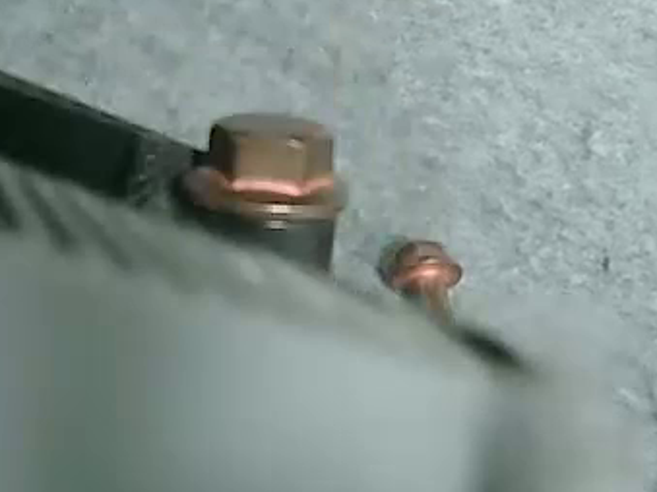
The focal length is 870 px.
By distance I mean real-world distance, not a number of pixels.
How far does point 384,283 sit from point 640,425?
0.263 ft

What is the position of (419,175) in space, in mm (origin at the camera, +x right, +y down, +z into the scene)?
(30, -23, 287)

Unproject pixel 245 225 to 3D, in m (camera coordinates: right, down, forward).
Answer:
(-0.009, -0.002, 0.098)

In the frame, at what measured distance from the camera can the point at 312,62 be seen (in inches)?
12.02

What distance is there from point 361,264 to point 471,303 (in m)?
0.035

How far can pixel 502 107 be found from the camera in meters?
0.324

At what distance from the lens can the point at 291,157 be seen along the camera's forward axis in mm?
98

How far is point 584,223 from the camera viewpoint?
297 mm

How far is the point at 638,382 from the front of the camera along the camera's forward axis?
26.1cm

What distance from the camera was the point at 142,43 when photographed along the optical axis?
28.5 cm

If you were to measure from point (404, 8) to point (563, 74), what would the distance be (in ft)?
0.225

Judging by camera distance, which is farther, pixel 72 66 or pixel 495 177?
pixel 495 177

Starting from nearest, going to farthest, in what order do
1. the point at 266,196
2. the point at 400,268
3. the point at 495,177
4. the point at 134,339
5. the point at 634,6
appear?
the point at 134,339 → the point at 266,196 → the point at 400,268 → the point at 495,177 → the point at 634,6

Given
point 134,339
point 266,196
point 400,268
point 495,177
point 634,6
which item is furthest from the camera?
point 634,6

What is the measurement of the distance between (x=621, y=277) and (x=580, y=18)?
0.144 metres

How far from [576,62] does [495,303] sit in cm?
14.1

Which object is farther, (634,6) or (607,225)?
(634,6)

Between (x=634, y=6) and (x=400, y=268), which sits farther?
(x=634, y=6)

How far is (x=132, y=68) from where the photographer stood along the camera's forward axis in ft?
0.906

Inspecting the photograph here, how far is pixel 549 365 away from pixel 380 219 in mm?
64

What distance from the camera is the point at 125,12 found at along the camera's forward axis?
291mm

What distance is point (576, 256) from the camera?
0.286 m

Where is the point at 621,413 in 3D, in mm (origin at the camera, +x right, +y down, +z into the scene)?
(81, 46, 253)
